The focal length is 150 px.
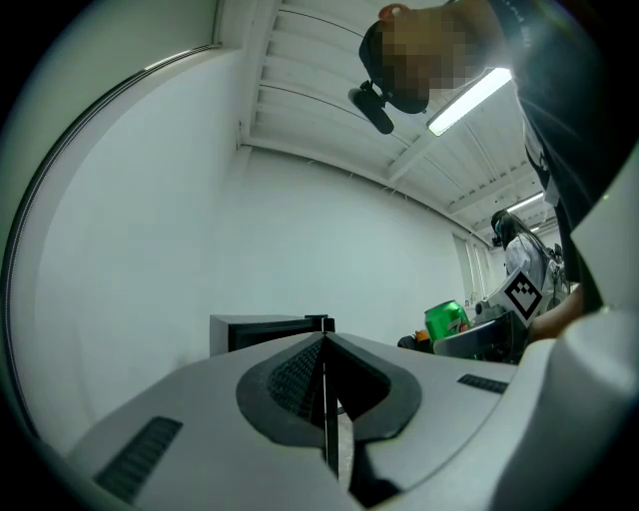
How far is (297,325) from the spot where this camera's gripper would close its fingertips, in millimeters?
483

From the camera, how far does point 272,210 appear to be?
1365 mm

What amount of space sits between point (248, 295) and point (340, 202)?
138.1 centimetres

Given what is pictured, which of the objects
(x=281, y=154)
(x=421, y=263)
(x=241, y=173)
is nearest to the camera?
(x=241, y=173)

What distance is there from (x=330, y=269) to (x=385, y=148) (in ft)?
5.565

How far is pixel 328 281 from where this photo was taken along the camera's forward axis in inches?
54.24

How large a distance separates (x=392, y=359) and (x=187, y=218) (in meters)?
1.043

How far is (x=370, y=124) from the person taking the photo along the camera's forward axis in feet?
4.328

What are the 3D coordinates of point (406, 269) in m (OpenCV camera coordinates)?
(1.120, 0.200, 1.787)

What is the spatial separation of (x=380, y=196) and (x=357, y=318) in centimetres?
168.4

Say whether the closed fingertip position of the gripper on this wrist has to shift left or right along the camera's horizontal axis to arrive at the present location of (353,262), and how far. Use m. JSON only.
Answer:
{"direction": "right", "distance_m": 0.339}

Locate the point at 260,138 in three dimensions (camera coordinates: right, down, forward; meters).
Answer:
(-0.664, -1.286, 1.348)

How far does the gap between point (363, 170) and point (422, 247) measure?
1.438 meters

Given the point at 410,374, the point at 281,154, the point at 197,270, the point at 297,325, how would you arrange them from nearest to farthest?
1. the point at 410,374
2. the point at 297,325
3. the point at 197,270
4. the point at 281,154

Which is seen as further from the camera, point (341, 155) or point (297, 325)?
point (341, 155)

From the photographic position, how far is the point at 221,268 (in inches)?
41.83

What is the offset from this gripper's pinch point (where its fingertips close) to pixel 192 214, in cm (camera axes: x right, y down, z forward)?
(-78.7, -30.1, 62.6)

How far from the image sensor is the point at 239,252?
1.155m

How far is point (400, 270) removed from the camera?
1.743 metres

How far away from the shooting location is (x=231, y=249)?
1.133m

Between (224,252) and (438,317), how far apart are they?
1336mm

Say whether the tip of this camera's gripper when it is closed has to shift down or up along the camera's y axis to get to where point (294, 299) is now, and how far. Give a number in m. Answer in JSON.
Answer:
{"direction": "down", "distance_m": 0.328}

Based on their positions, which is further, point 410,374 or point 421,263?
point 421,263

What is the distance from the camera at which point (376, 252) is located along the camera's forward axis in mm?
1681

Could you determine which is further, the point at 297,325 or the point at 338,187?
the point at 338,187

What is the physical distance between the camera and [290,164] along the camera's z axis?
1.605 meters

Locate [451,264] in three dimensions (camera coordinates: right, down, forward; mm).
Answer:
(2478, 197, 2304)
